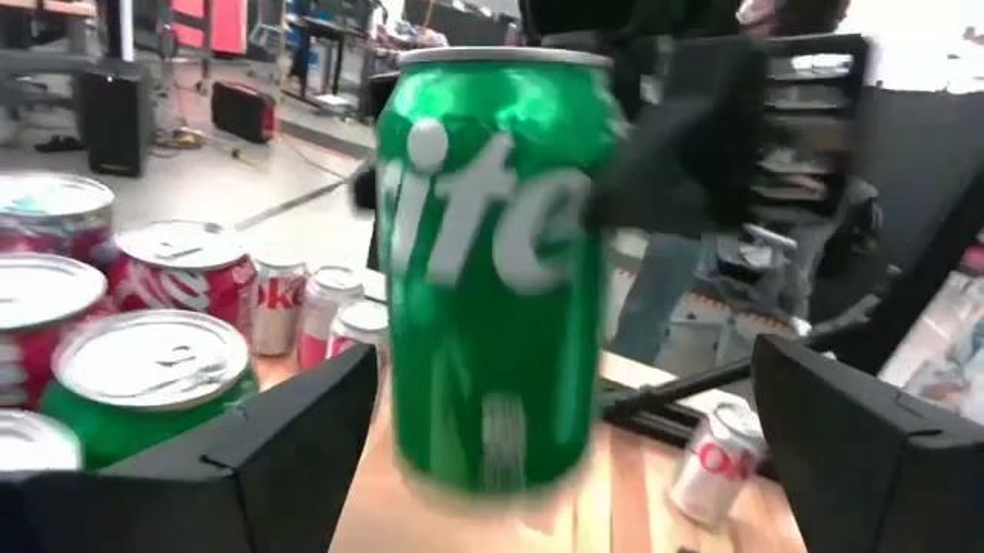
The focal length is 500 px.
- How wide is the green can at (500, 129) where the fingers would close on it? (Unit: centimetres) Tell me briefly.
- From the image, the width of the green can at (500, 129) is estimated at 5.7 centimetres.
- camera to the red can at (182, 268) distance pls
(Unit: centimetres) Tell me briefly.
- The z-distance from the camera to the red can at (182, 268) is 22.2 centimetres.
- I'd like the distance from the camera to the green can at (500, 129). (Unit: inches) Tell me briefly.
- From the lens, the green can at (500, 129) is about 4.3 inches away.
